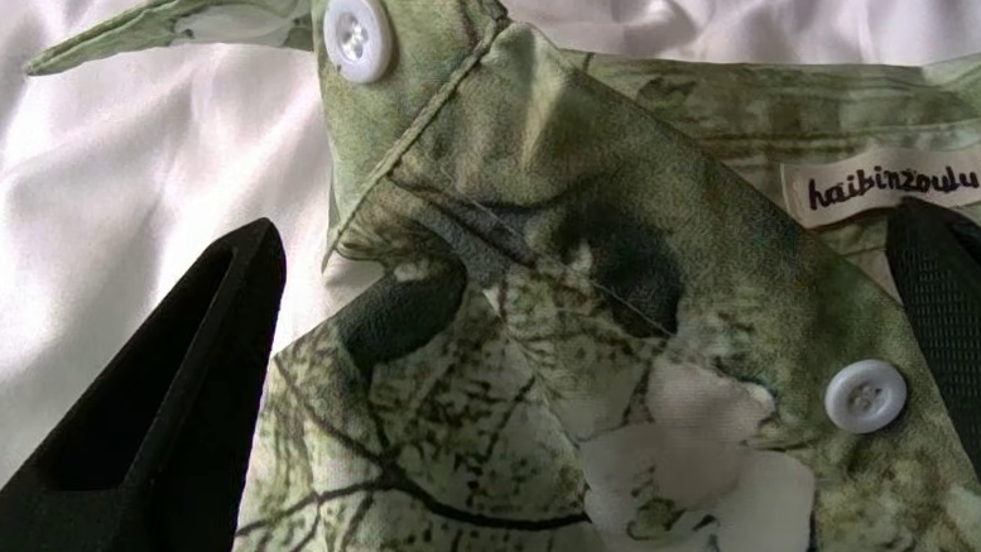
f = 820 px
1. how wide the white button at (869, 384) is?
1.2 cm
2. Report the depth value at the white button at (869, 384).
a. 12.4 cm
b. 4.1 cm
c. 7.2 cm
a.
